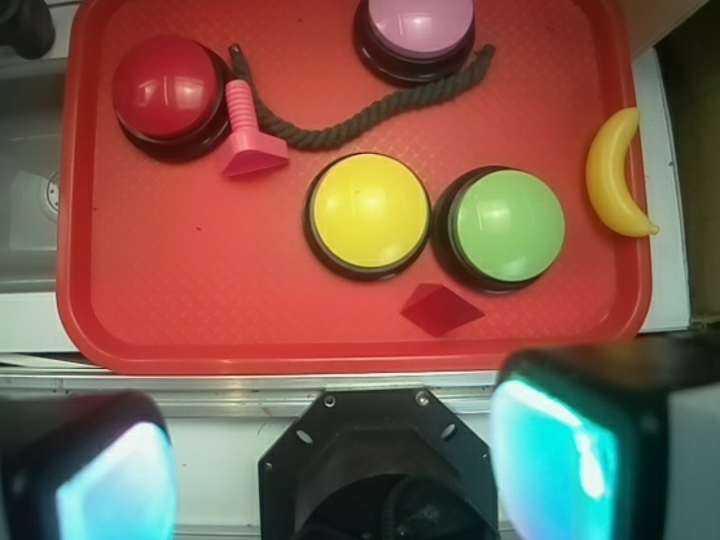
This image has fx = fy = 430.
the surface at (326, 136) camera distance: 289 millimeters.
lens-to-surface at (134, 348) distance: 280 millimeters.
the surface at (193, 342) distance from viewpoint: 286 millimeters.
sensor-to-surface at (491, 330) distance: 301 millimeters.
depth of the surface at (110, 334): 281 millimeters.
